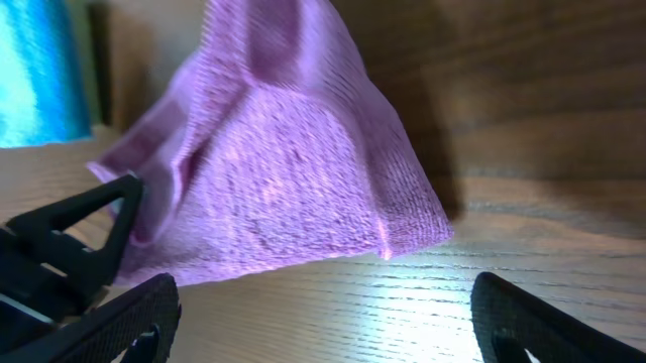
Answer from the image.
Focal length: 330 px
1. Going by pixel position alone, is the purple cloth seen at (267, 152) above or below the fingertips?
In the picture, the purple cloth seen at (267, 152) is above the fingertips.
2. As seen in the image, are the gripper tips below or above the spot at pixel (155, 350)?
In the image, the gripper tips are above the spot at pixel (155, 350).
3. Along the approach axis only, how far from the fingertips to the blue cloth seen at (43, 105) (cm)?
Around 20.2 cm forward.
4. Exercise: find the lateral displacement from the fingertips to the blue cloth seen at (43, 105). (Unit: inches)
Probably 9.2 in to the left.
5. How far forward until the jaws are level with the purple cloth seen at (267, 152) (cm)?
10.5 cm ahead.
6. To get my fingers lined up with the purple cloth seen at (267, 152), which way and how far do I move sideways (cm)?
Probably 3.0 cm to the left.
